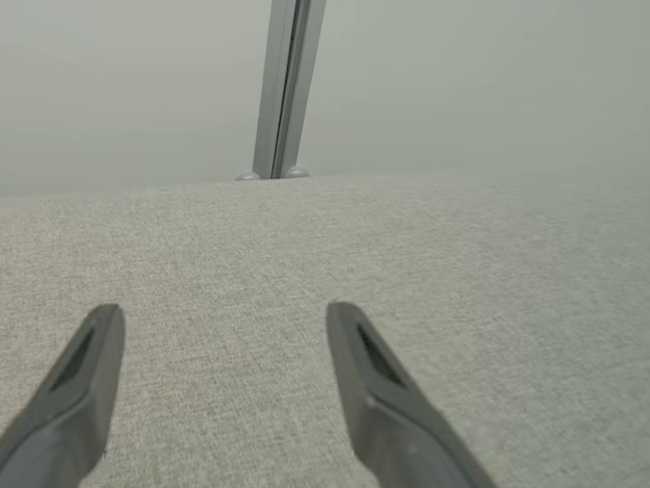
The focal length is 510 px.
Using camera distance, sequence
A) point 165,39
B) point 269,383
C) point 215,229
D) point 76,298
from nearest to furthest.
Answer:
point 269,383 < point 76,298 < point 215,229 < point 165,39

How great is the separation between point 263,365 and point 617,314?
177mm

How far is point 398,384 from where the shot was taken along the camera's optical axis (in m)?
0.086

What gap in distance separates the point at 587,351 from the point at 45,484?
22.7 centimetres

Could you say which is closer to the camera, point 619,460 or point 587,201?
point 619,460

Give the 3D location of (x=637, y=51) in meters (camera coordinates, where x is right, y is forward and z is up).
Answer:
(0.462, 0.862, 0.286)

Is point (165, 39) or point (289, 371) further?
point (165, 39)

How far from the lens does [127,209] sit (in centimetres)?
29.7

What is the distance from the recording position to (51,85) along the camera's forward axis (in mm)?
515

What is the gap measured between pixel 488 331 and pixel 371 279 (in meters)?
0.056

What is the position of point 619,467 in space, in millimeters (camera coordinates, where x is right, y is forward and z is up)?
(97, 180, -75)

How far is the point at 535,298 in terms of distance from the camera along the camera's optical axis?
26.4cm

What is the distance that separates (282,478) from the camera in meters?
0.149

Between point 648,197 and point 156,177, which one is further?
point 156,177

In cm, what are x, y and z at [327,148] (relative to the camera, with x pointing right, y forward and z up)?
(0.1, 72.5, 13.0)

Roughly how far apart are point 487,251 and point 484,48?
0.529 meters

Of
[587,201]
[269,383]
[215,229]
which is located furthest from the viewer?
[587,201]

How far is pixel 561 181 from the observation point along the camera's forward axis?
0.459m

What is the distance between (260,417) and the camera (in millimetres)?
167

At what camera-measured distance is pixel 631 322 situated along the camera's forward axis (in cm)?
26.2

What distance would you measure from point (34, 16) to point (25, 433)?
0.542 metres

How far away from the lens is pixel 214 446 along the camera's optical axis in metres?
0.154

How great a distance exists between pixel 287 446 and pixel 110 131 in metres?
0.508
